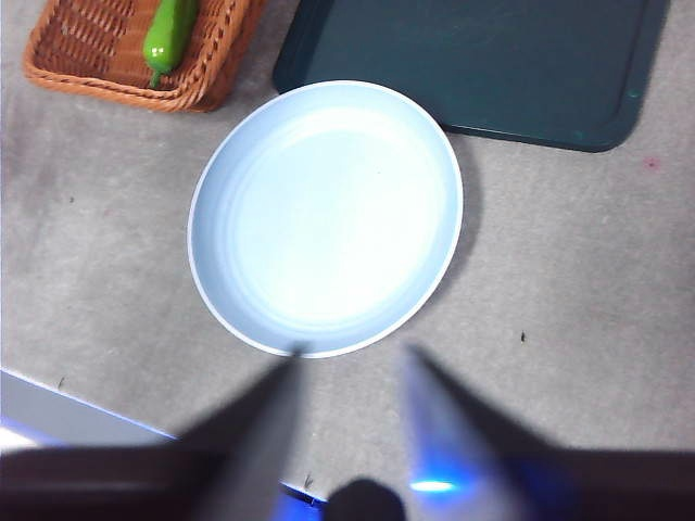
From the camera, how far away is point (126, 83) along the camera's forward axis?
43.8 cm

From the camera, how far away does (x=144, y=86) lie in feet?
1.412

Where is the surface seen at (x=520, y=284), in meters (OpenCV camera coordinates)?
(0.104, 0.016, 0.310)

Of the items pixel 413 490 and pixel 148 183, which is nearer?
pixel 413 490

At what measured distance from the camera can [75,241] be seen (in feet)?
1.391

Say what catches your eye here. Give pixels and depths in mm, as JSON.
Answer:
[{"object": "dark tray", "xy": [478, 65], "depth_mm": 352}, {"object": "blue plate", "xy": [327, 217], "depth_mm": 360}]

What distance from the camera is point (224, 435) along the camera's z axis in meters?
0.082

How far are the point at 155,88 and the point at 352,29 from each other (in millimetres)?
178

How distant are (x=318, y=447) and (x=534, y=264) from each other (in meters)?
0.182

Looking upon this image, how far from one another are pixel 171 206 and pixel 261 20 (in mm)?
179

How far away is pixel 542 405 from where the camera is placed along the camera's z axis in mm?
288

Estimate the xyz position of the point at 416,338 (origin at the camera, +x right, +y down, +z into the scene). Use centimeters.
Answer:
(3.9, 5.2, 32.0)

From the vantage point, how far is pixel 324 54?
0.396 m

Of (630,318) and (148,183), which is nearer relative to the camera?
(630,318)

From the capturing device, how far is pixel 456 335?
1.027ft

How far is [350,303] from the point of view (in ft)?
1.111

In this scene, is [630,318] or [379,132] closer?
[630,318]

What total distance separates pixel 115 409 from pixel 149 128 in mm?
237
